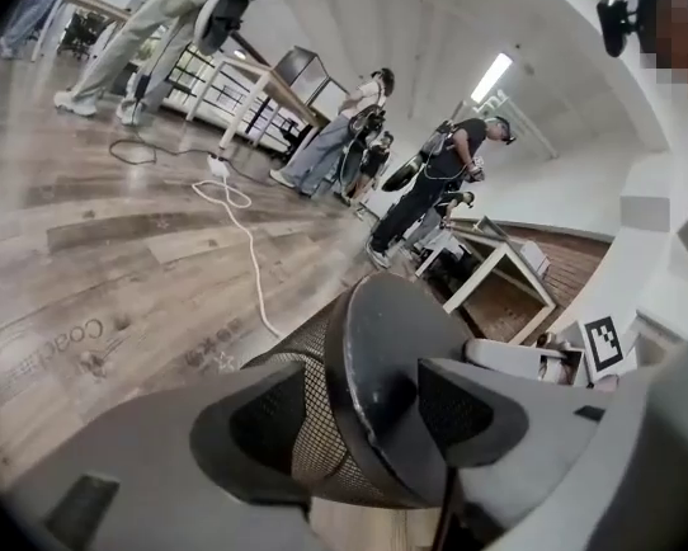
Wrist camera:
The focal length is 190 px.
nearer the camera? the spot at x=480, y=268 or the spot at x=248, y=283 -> The spot at x=248, y=283
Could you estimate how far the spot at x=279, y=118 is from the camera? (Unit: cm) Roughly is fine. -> ~250 cm
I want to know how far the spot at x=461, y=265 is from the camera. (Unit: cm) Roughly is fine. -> ~231 cm
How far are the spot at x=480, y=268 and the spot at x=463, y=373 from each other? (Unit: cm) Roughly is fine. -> ~135 cm
